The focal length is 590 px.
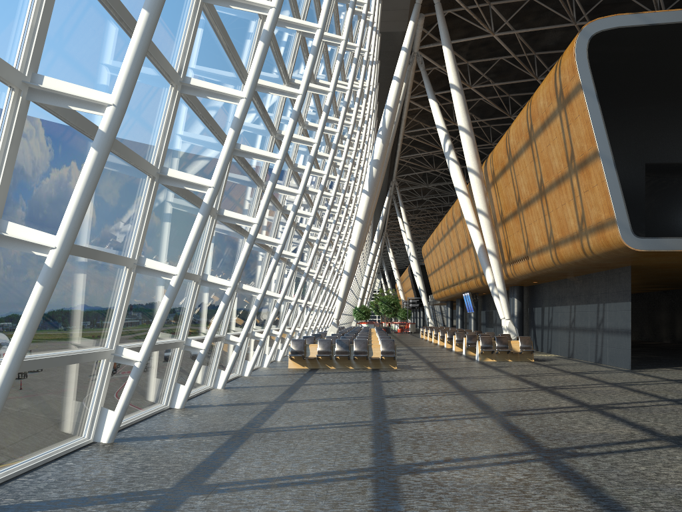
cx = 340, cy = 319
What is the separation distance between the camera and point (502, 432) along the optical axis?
7756 mm

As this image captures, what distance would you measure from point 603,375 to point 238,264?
1072 centimetres

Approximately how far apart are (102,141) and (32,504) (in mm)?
2934

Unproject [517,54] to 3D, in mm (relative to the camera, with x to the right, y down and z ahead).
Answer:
(10764, -16205, 35877)

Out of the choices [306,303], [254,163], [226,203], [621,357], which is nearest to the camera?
[226,203]

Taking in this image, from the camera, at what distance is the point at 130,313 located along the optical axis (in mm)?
7471

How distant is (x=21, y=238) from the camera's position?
4.31 metres

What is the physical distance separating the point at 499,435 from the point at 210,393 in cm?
621

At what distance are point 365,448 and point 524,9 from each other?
30840mm

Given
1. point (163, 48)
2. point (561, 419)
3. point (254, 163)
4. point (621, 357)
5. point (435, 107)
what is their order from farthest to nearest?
point (435, 107) → point (621, 357) → point (254, 163) → point (561, 419) → point (163, 48)

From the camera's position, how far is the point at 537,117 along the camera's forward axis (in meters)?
16.7

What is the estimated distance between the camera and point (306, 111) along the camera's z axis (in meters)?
15.1

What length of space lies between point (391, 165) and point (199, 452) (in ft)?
150

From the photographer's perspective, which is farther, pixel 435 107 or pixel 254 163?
pixel 435 107

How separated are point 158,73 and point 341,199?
46.2 ft

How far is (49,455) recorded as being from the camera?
6282mm

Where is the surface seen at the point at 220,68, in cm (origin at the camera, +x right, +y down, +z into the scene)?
(-173, -361, 843)

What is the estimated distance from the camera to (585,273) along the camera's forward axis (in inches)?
785

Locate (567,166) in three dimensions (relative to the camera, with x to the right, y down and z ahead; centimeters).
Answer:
(598, -404, 1548)

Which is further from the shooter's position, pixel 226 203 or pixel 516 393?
pixel 516 393

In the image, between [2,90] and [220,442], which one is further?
[220,442]

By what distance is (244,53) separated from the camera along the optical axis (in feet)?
30.4

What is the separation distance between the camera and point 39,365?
5.51m
